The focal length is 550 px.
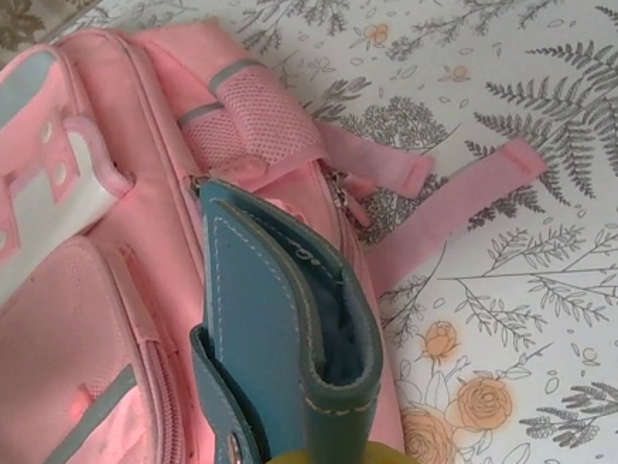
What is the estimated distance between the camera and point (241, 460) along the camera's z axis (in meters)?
0.12

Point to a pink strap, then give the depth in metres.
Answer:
(463, 198), 0.312 metres

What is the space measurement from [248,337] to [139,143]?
8.45 inches

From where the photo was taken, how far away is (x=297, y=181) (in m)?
0.30

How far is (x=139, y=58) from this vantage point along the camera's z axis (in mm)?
345

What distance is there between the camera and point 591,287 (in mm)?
270

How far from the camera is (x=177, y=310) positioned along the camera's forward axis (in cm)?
24.5

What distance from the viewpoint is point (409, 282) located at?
12.19 inches

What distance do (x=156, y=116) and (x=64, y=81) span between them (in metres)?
0.07

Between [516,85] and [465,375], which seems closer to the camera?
[465,375]

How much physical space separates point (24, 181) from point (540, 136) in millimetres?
292

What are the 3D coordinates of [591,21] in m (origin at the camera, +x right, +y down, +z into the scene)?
(0.160, -0.118, 0.313)

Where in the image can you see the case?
(272, 311)

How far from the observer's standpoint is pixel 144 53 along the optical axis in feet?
1.19

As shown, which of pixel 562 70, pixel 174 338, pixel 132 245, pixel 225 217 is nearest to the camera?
pixel 225 217

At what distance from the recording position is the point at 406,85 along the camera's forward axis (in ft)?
1.15

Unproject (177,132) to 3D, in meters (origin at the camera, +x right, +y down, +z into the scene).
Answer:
(-0.072, -0.055, 0.311)

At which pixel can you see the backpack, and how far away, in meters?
[82,352], 0.251 meters

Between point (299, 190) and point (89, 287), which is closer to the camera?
point (89, 287)

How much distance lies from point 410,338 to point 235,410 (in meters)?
0.19
